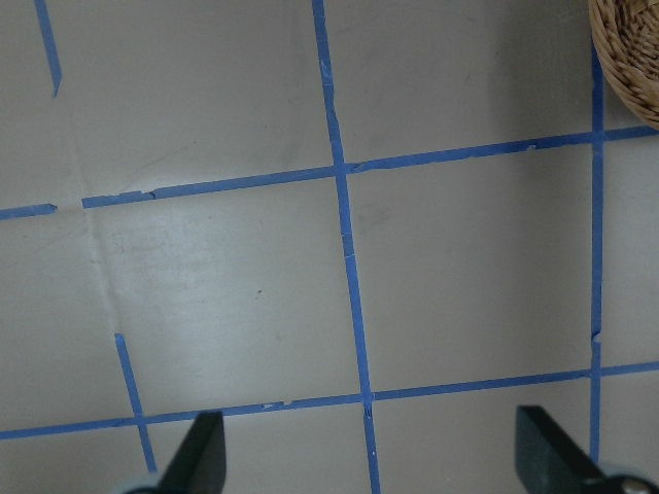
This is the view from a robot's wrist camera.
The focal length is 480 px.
**Question:** Which direction and how far sideways to align the fingertips with the basket seen at (625, 25)?
(a) right: 23.0 cm
(b) left: 23.0 cm
**Answer:** (a)

**Question:** How far must you still advance to be level with the basket seen at (625, 25)?
(a) 12.7 cm
(b) 53.1 cm
(c) 26.0 cm
**Answer:** (c)

